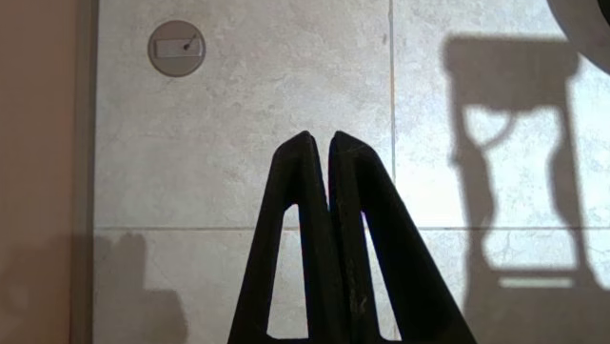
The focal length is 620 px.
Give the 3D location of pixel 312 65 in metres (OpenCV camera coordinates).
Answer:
(0.005, -0.110, 0.645)

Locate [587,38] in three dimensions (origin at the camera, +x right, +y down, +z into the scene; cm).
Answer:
(29.4, -14.0, 67.5)

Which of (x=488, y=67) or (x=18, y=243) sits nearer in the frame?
(x=18, y=243)

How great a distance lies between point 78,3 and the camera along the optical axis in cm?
55.6

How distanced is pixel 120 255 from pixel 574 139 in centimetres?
47.9

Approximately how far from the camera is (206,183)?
0.622 metres

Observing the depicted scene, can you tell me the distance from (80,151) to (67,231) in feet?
0.250

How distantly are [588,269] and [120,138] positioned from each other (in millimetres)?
493

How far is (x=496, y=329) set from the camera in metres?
0.635

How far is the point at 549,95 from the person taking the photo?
66.4cm

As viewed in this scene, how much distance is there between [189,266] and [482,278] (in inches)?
11.60

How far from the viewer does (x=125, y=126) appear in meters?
0.618

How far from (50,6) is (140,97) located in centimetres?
14.4

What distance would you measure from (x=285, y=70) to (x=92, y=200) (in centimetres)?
23.4

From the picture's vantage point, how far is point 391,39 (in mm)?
656

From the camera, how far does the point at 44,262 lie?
1.608 feet

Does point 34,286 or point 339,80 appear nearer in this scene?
point 34,286

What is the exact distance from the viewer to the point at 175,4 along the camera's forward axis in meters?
0.637

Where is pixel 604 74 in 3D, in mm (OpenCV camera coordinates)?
(311, -102, 671)

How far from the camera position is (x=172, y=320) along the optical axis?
60.6 centimetres

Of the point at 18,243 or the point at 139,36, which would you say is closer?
the point at 18,243
